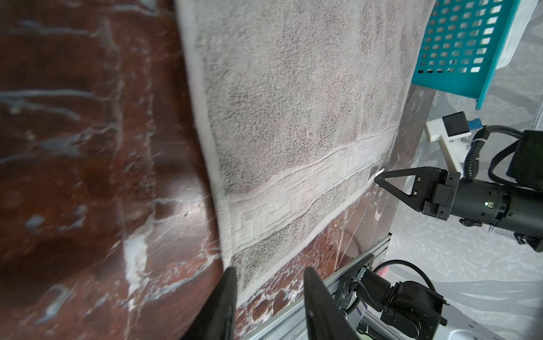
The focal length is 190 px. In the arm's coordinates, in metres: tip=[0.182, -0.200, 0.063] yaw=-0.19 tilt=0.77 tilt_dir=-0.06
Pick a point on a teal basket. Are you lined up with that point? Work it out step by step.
Teal basket: at (468, 27)
Where the gripper would land if lowered straight down: (212, 226)
Gap right in the image: about 0.400 m
Gap up in the image: about 0.162 m
Image right, in the arm's axes = (cos(yaw), sin(yaw)) = (cos(-0.19), sin(-0.19)) = (0.982, -0.189)
Image up, in the arm's axes = (-sin(yaw), cos(yaw)) = (0.189, 0.982)
Move = gap right * image right + gap up * image up = 0.400 * (0.982, -0.189) + 0.162 * (0.189, 0.982) = (0.423, 0.083) m
Goal = tip + move = (0.182, -0.200) + (0.423, 0.083) = (0.605, -0.117) m
Length of the move = sqrt(0.423^2 + 0.083^2) = 0.431 m
Lined up (within 0.02 m)? 0.431 >= 0.02, so no
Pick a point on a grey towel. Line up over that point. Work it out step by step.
Grey towel: at (300, 70)
Where the gripper would land if lowered straight down: (212, 226)
Gap right in the image: about 0.072 m
Gap up in the image: about 0.093 m
Image right, in the arm's axes = (cos(yaw), sin(yaw)) = (cos(-0.19), sin(-0.19)) = (0.982, -0.189)
Image up, in the arm's axes = (-sin(yaw), cos(yaw)) = (0.189, 0.982)
Move = gap right * image right + gap up * image up = 0.072 * (0.982, -0.189) + 0.093 * (0.189, 0.982) = (0.088, 0.078) m
Goal = tip + move = (0.182, -0.200) + (0.088, 0.078) = (0.270, -0.122) m
Length of the move = sqrt(0.088^2 + 0.078^2) = 0.118 m
Lined up to begin with (within 0.02 m)? 0.118 >= 0.02, so no
